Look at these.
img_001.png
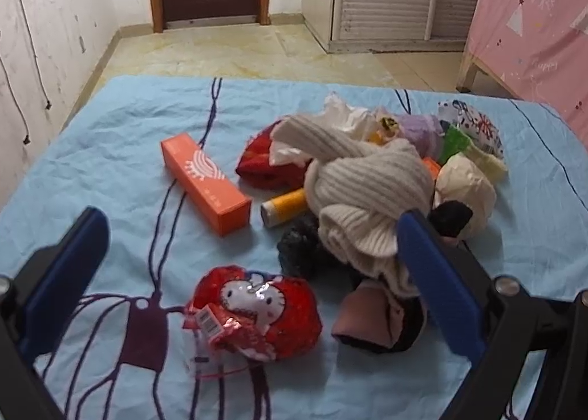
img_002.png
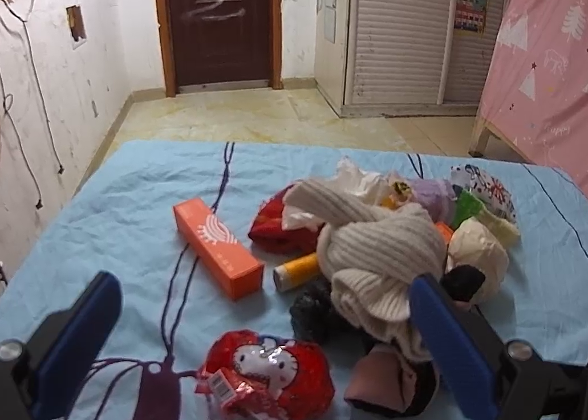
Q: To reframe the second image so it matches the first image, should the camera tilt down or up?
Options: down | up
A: down
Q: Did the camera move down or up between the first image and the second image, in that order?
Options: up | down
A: up
